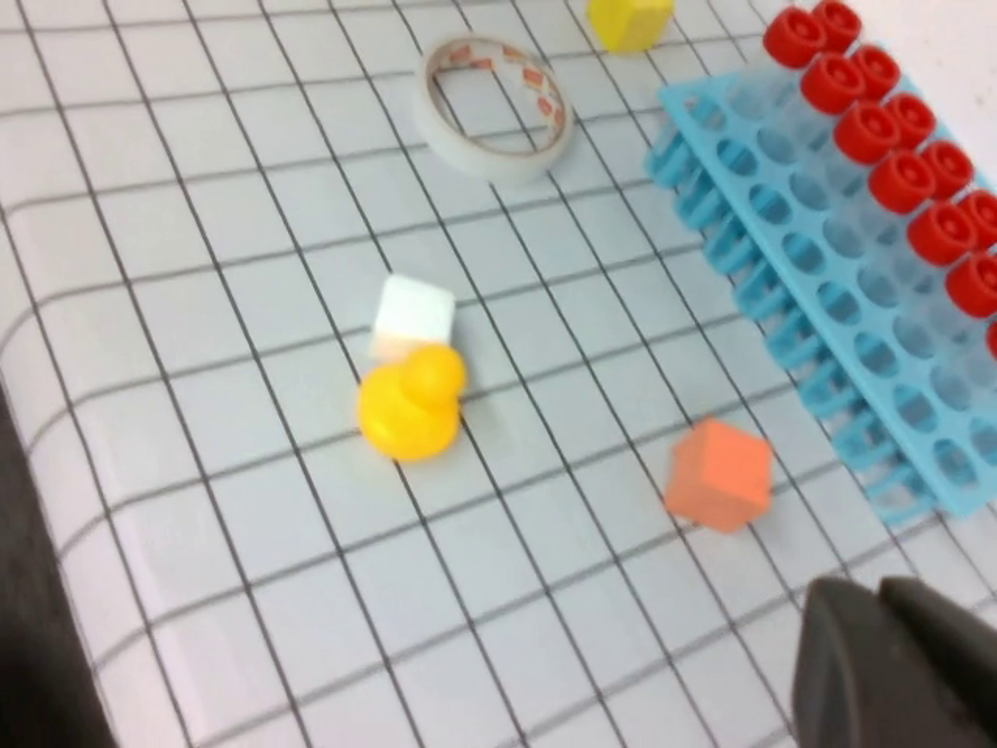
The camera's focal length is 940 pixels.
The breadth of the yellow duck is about 4.4 cm.
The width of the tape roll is 9.0 cm.
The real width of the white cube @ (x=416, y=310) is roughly 3.5 cm.
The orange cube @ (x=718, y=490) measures 4.7 cm across.
